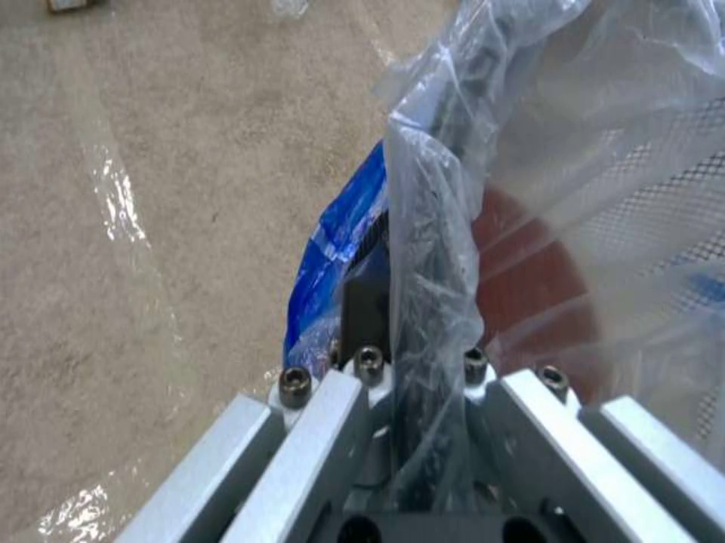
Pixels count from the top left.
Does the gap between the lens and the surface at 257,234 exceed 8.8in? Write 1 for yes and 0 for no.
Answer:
1
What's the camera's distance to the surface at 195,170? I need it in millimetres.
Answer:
536
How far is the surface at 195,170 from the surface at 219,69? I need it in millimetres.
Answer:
173
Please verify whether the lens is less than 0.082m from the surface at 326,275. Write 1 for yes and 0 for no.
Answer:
0
